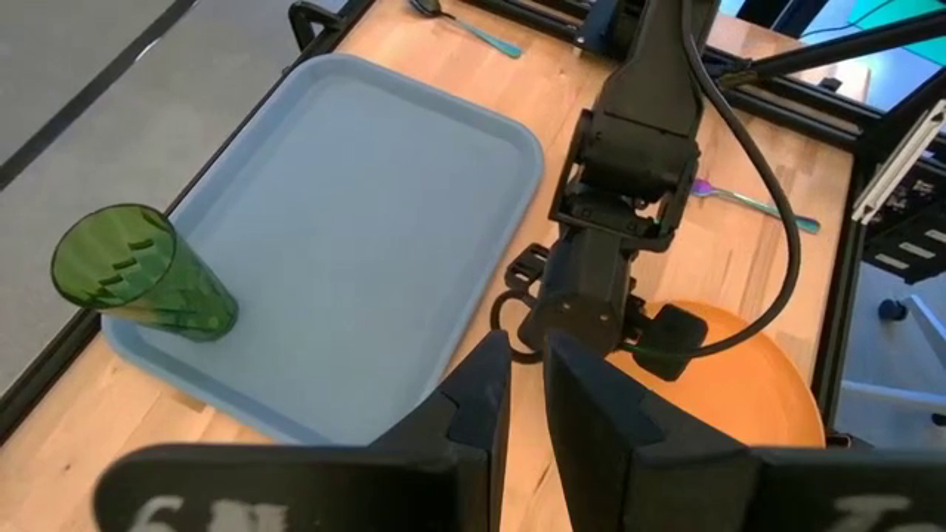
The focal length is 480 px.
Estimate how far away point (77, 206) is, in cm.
152.2
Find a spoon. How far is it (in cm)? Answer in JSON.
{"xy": [504, 49], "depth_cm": 68.6}
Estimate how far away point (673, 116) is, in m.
0.286
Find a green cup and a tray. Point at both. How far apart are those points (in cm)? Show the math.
Green cup: at (129, 272), depth ≈ 41.7 cm
Tray: at (349, 213), depth ≈ 56.7 cm
Difference in the image plane ≈ 17.0 cm
Depth difference = 56.7 − 41.7 = 15.0 cm
Straight-line distance = √(difference in the image plane² + depth difference²) = √(17.0² + 15.0²) = 22.7 cm
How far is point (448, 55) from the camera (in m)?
0.675
